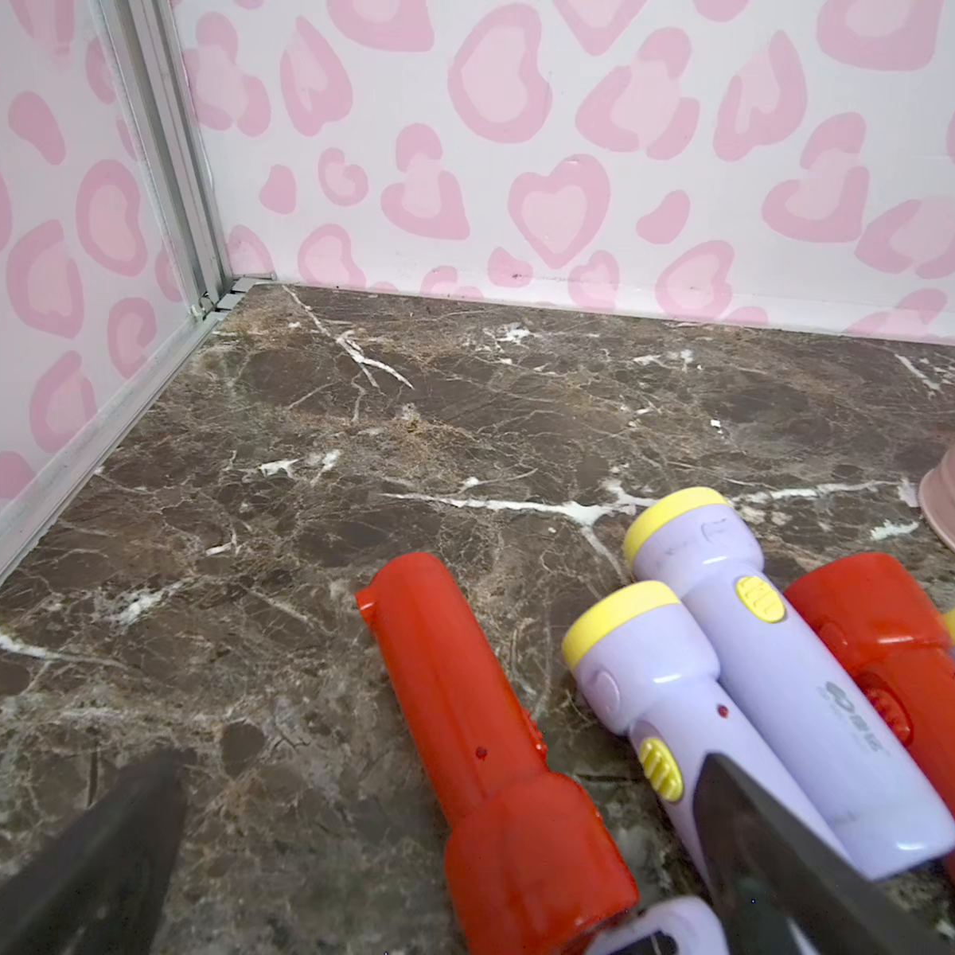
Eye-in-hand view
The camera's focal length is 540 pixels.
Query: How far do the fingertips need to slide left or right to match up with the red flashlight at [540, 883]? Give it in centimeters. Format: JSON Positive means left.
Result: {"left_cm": -2.5}
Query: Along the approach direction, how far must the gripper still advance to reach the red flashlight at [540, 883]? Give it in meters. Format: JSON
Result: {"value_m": 0.011}
